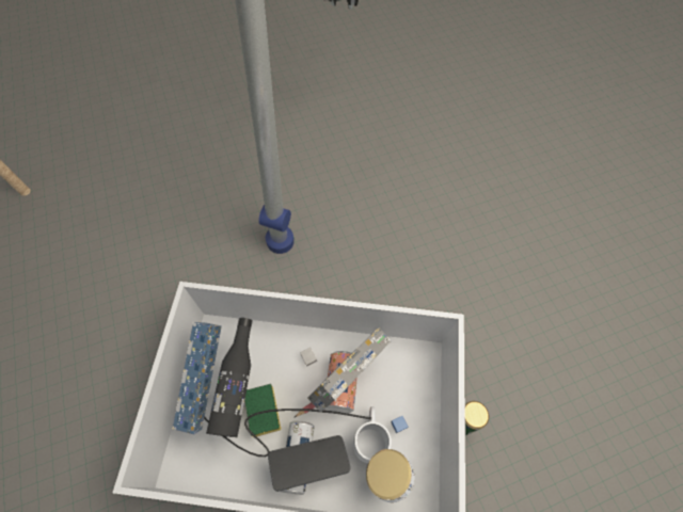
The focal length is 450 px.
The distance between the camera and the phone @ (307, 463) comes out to 34 inches.
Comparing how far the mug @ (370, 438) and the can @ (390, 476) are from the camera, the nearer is the can.
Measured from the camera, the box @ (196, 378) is 34 inches away.
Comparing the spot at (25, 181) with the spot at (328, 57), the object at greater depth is the spot at (328, 57).
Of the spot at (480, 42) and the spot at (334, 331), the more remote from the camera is the spot at (480, 42).
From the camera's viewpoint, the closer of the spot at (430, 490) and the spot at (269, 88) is the spot at (269, 88).
